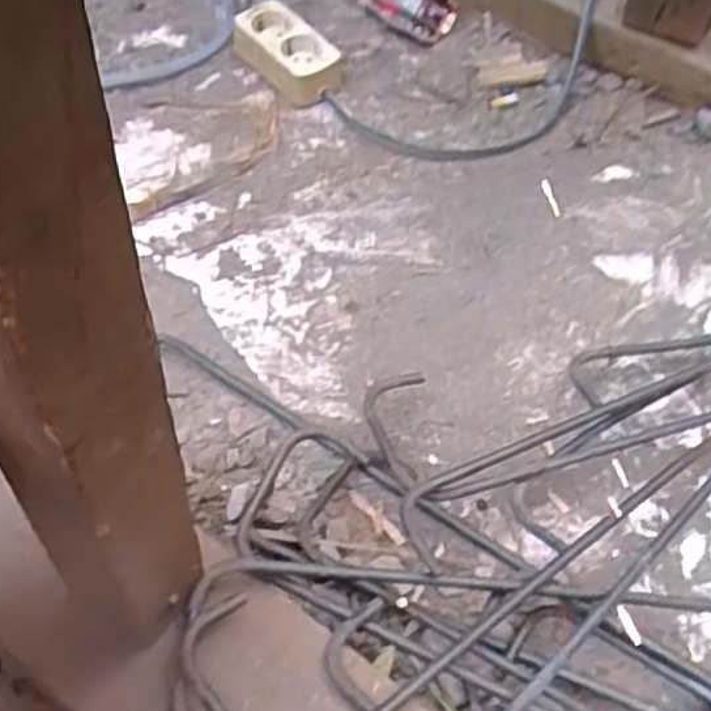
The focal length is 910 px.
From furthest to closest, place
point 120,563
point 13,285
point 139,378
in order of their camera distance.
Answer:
point 120,563
point 139,378
point 13,285

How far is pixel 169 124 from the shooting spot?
0.81 m

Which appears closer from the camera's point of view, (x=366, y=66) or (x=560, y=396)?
(x=560, y=396)

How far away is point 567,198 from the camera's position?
0.76 meters

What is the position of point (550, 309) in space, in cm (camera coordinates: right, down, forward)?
(15.0, -3.6, 70.2)

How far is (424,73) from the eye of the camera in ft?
2.76

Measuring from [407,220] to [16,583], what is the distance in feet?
1.34

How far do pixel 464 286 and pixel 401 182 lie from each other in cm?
12.1

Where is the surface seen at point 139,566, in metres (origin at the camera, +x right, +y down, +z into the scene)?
(-0.100, 0.097, 0.422)

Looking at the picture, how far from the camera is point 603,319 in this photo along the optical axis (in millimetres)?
697

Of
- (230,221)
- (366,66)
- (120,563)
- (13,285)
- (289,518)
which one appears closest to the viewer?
(13,285)

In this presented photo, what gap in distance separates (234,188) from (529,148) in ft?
0.85

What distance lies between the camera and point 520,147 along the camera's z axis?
79.3cm

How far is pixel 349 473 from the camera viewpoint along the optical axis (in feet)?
2.01

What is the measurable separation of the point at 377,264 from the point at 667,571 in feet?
1.01

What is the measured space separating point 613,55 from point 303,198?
315mm

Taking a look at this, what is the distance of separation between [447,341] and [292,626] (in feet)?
0.84

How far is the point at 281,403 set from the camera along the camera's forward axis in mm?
657

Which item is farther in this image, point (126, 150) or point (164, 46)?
point (164, 46)

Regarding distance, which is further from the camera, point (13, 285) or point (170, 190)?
point (170, 190)

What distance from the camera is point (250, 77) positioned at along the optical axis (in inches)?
32.99

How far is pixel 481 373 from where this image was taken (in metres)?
0.67

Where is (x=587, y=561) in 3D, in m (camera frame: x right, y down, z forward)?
(0.149, 0.132, 0.594)
